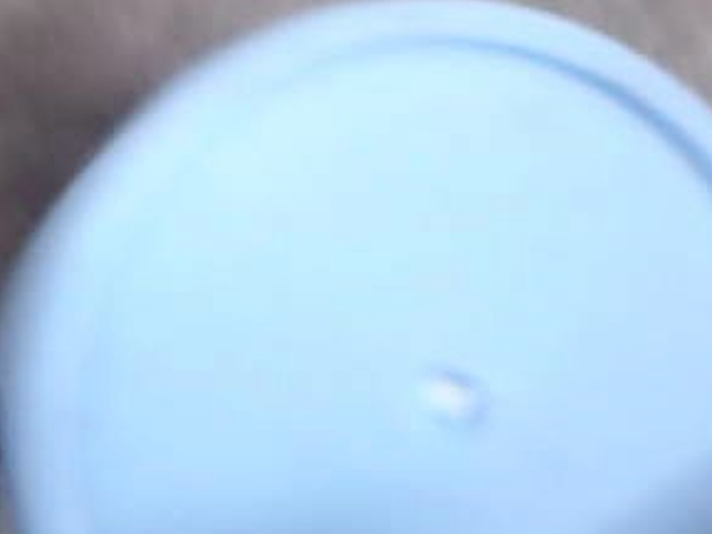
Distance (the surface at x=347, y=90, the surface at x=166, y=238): 18 millimetres
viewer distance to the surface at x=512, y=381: 88 millimetres
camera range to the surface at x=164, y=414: 82 millimetres
